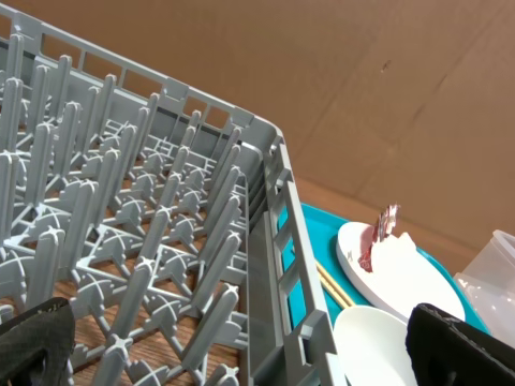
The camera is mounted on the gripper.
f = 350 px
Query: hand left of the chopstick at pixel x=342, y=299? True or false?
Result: True
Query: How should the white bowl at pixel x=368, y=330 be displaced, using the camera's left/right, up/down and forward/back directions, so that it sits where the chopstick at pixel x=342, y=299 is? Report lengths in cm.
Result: left by 0.8; up by 1.2; forward by 5.7
